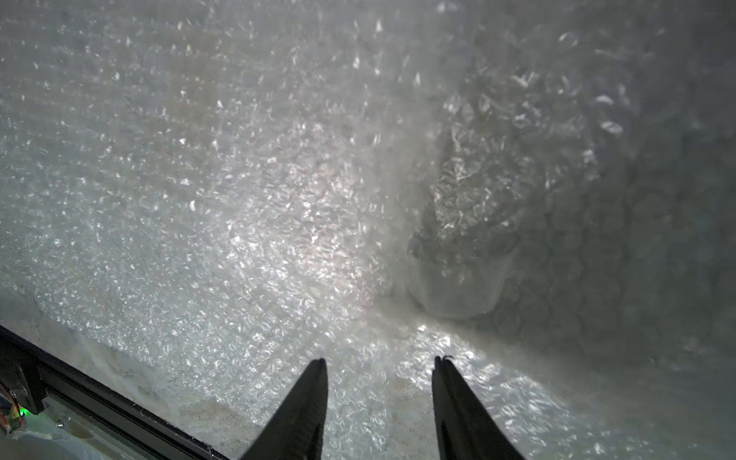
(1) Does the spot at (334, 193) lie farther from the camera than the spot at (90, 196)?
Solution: No
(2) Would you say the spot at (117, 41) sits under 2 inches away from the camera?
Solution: No
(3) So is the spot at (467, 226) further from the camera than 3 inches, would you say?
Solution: Yes
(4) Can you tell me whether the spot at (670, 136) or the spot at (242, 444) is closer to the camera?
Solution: The spot at (670, 136)
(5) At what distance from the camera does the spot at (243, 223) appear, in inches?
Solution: 5.0 inches
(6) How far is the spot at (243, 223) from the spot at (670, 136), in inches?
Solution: 6.3 inches
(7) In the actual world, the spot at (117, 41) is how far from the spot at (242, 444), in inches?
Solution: 9.4 inches
